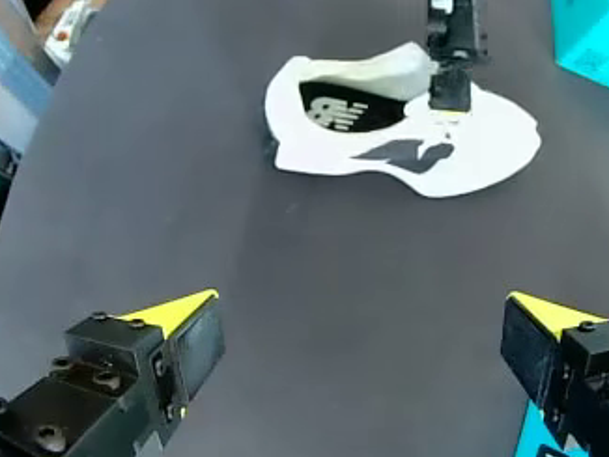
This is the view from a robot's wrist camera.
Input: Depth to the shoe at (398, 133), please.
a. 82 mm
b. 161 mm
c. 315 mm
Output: c.
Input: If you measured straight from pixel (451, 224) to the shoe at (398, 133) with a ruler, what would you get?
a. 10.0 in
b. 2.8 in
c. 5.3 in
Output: c.
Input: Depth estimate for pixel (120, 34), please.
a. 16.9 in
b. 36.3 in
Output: a.
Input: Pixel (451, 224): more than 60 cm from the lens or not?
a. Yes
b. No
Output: b.
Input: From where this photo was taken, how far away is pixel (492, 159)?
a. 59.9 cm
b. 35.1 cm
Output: b.
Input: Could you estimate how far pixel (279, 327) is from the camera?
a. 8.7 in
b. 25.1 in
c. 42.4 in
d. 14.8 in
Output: d.
